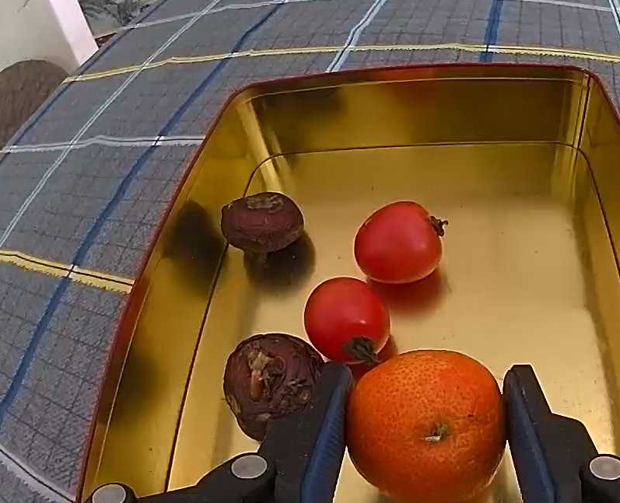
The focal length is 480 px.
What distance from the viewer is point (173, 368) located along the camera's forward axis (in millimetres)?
177

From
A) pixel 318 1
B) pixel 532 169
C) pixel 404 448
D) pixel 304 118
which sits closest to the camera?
pixel 404 448

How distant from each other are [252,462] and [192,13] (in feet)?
1.664

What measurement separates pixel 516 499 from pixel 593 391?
47 millimetres

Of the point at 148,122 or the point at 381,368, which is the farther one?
the point at 148,122

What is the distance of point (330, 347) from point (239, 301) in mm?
61

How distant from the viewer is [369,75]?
8.15 inches

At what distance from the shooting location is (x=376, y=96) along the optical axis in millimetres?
214

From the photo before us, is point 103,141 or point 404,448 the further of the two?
point 103,141

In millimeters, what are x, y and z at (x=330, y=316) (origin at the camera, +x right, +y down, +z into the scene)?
(6, 21, 158)

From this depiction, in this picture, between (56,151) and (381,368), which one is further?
(56,151)

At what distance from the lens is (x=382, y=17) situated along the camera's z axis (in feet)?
1.149

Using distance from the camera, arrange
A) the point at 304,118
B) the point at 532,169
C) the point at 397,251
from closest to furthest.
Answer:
the point at 397,251
the point at 532,169
the point at 304,118

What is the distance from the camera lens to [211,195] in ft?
0.681

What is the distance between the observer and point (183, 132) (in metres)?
0.307

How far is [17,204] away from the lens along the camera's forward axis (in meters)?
0.321

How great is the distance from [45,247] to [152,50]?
24.6 centimetres

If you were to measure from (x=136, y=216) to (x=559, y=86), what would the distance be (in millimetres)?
232

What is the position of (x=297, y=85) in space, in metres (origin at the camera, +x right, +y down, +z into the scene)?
(-0.008, -0.078, 0.218)

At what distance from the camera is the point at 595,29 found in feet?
0.926

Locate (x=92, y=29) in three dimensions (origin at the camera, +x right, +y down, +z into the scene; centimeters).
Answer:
(-84.8, -79.0, 150.9)

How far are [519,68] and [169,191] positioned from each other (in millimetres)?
197

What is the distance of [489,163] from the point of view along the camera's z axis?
0.216 metres
